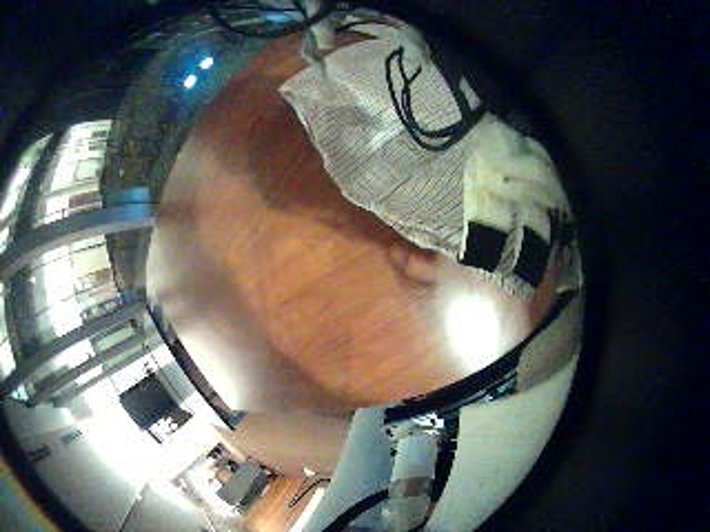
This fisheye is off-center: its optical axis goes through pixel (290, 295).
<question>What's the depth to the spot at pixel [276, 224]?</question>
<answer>8.2 in</answer>
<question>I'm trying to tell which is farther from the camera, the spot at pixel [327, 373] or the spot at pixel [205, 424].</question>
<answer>the spot at pixel [205, 424]</answer>
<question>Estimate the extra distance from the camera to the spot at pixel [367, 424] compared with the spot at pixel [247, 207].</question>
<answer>24.8 in</answer>
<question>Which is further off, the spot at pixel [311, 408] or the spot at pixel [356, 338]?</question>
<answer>the spot at pixel [311, 408]</answer>
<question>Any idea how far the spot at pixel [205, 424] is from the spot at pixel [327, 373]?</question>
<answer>250.9 in</answer>
